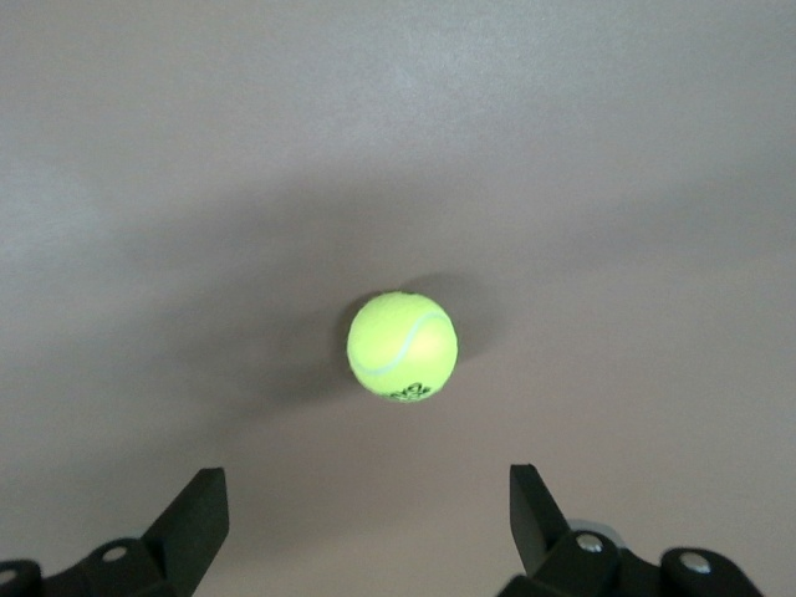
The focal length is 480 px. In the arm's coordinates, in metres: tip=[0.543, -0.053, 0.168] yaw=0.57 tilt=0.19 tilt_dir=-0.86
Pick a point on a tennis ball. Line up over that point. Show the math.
Tennis ball: at (402, 351)
Where the gripper would land: (374, 337)
Offset right in the picture ≈ 0.016 m
Offset up in the picture ≈ -0.006 m
Picture right, in the arm's axes = (cos(yaw), sin(yaw)) = (cos(0.57), sin(0.57)) = (0.842, 0.540)
Picture up, in the arm's axes = (-sin(yaw), cos(yaw)) = (-0.540, 0.842)
Move = offset right * picture right + offset up * picture up = 0.016 * (0.842, 0.540) + (-0.006) * (-0.540, 0.842) = (0.017, 0.004) m
Goal = tip + move = (0.543, -0.053) + (0.017, 0.004) = (0.560, -0.049) m
Distance to move = sqrt(0.017^2 + 0.004^2) = 0.017 m
Lined up before moving (within 0.02 m)? 0.017 < 0.02, so yes
